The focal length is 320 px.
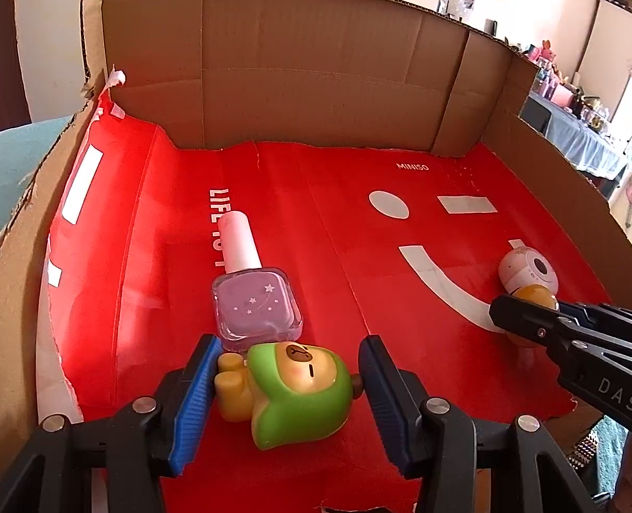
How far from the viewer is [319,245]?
183 mm

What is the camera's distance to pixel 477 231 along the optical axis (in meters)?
0.234

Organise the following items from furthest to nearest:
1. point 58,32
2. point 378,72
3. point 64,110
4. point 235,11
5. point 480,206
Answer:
point 64,110 → point 58,32 → point 480,206 → point 378,72 → point 235,11

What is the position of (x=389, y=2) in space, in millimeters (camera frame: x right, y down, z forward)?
(58, -185, 176)

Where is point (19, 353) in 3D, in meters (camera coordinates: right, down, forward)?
(-0.096, 0.032, 0.068)

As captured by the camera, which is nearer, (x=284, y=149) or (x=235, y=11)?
(x=235, y=11)

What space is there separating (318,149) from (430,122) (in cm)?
11.3

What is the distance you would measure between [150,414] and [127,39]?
218mm

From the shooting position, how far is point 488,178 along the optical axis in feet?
0.940

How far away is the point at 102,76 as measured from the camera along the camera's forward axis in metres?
0.152

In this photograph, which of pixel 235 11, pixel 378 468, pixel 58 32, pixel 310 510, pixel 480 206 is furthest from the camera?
pixel 58 32

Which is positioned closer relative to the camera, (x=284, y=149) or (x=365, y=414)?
(x=365, y=414)

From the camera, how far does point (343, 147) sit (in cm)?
27.0

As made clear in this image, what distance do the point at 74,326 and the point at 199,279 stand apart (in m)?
0.068

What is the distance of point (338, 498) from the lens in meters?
0.090

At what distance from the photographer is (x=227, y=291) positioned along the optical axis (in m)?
0.130

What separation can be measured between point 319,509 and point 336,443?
31 mm

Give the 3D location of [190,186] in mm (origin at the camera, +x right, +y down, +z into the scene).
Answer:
(-83, -47, 200)

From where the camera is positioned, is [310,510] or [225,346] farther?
[225,346]

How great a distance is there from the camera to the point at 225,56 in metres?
0.184

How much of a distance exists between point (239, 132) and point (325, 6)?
118 mm

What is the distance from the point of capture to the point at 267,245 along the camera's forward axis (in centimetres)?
17.6
